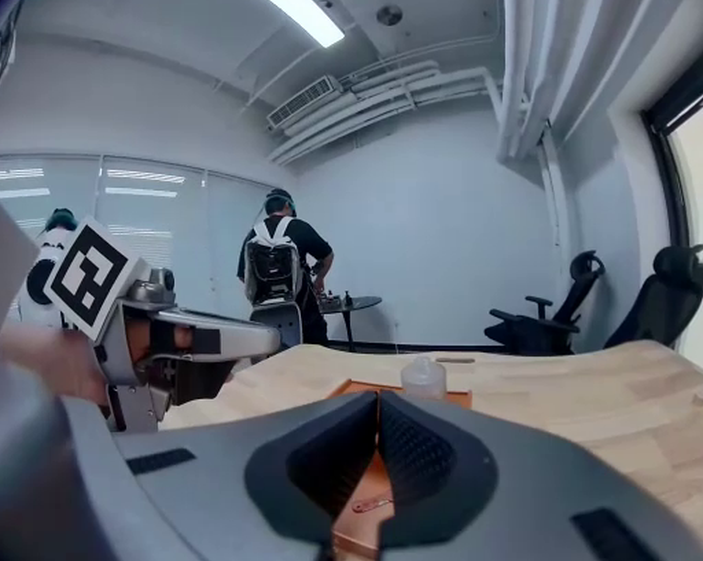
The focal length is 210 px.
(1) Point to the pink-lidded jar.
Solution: No pink-lidded jar in this image.
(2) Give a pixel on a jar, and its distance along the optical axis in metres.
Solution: <424, 379>, 0.25 m
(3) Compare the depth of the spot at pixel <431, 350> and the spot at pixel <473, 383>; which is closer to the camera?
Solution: The spot at pixel <473, 383>.
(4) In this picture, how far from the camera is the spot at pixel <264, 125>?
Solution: Approx. 2.45 m.
